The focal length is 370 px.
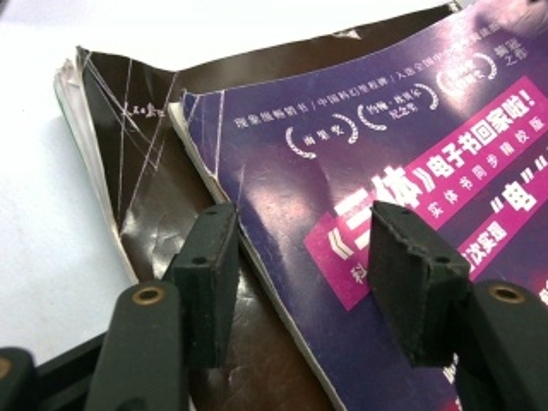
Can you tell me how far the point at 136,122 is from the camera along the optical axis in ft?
0.387

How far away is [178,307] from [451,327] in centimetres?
5.0

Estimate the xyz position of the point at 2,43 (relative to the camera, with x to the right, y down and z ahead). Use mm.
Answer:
(-104, -62, 141)

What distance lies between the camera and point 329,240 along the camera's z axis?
0.112m

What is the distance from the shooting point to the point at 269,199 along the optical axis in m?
0.116

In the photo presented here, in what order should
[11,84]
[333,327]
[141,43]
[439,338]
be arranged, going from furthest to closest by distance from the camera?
[141,43], [11,84], [333,327], [439,338]

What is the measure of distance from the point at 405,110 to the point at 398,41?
5.3cm

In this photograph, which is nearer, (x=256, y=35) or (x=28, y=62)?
(x=28, y=62)

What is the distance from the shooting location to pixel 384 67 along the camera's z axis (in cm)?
16.0

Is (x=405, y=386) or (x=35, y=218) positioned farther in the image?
(x=35, y=218)

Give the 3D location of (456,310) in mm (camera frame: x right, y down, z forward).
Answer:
(33, 19, 67)

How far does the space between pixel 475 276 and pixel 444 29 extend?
5.19 inches

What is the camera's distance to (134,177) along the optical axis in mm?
111

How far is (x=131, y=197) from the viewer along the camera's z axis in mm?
108

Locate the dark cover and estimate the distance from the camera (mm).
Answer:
(161, 172), 118 mm

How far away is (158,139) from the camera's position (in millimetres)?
123

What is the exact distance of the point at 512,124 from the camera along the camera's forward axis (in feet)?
0.519

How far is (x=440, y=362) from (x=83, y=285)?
3.65 inches
